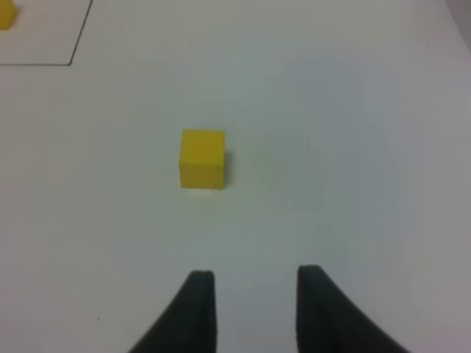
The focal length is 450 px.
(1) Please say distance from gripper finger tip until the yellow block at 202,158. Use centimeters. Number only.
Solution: 27.9
